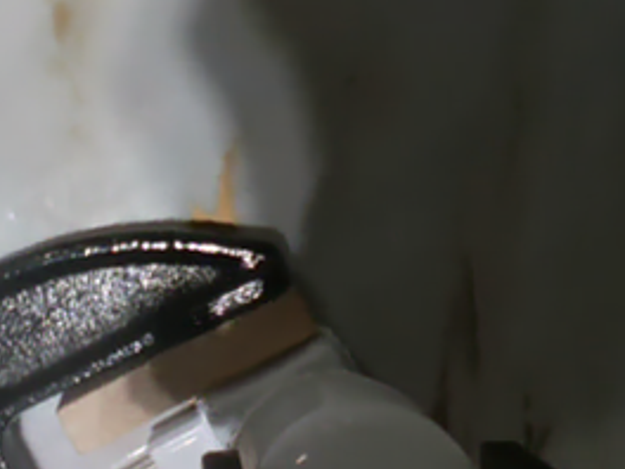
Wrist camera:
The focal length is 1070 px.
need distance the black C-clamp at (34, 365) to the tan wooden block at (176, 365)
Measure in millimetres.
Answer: 42
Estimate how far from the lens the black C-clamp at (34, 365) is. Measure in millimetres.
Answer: 301
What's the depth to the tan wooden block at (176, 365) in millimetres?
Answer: 299
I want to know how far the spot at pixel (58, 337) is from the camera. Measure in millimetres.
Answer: 301
